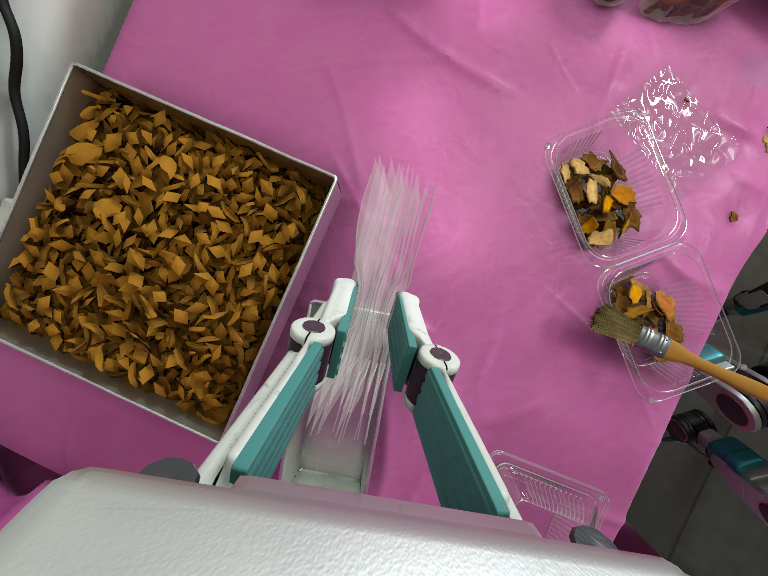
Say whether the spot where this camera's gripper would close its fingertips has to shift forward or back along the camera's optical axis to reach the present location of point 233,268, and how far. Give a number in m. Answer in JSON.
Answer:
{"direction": "forward", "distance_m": 0.127}

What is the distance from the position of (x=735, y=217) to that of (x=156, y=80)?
0.62 m

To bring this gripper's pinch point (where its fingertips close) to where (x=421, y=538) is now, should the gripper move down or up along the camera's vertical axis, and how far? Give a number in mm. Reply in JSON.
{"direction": "down", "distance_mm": 19}

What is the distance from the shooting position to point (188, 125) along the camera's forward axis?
12.38 inches

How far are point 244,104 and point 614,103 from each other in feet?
1.26

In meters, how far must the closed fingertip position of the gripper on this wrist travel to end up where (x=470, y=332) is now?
0.19

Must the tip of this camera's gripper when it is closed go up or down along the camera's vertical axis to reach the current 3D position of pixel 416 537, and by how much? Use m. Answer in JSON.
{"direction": "down", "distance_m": 0.019}

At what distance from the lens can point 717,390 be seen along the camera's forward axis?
2.056ft

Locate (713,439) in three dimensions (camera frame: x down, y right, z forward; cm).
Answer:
(34.3, 74.6, 73.7)

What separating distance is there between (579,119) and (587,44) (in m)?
0.08

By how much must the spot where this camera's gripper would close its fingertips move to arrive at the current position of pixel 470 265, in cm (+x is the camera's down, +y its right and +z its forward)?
(-4.0, 9.6, 16.6)

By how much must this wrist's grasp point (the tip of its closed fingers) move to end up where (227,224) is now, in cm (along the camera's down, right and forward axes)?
(-7.5, -13.8, 12.8)

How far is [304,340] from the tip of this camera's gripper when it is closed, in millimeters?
60

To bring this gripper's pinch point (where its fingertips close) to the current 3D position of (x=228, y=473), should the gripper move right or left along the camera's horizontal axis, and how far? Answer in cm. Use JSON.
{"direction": "left", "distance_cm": 2.7}

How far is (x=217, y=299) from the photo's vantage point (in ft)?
0.99

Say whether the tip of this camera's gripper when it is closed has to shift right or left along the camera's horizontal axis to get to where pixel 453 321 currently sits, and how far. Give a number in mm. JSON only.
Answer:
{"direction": "right", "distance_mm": 78}

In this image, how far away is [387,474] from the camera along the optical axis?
13.30 inches

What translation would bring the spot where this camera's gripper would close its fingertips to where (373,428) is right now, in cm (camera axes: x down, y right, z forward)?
(11.7, -0.4, 13.8)

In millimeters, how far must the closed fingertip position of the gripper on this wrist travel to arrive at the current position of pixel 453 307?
184

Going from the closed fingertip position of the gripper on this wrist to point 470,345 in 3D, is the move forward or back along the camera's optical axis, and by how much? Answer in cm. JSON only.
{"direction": "forward", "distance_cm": 16.5}
